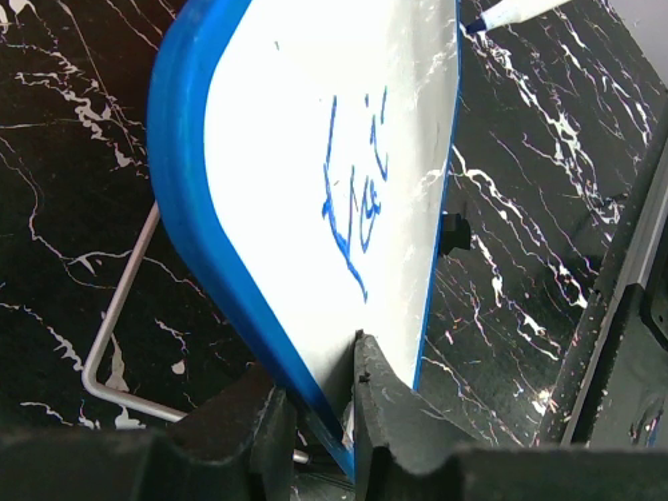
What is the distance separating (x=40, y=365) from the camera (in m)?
0.194

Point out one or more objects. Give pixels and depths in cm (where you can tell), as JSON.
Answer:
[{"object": "wire stand", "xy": [102, 344]}, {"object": "letters", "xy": [360, 197], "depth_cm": 14.7}, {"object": "whiteboard", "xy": [301, 156], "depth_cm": 10.5}]

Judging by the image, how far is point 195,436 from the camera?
0.077 meters

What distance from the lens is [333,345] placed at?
4.89 inches

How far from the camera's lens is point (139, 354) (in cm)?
21.4

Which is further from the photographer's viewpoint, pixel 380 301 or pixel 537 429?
pixel 537 429

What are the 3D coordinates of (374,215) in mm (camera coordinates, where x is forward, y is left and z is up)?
(167, -13, 11)

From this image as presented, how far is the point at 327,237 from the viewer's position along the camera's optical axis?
0.121 meters

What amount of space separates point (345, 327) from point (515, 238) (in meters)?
0.277

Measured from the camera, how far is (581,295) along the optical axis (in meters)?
0.404

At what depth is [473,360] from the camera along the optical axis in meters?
0.319

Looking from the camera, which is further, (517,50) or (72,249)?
(517,50)

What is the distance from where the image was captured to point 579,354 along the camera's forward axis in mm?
382

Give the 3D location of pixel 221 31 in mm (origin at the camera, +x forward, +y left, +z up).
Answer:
(77, 16, 32)

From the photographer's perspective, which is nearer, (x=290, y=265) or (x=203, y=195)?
(x=203, y=195)

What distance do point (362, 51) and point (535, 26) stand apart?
1.370 feet

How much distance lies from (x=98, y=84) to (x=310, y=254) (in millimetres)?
186

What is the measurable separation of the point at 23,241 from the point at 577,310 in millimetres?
367
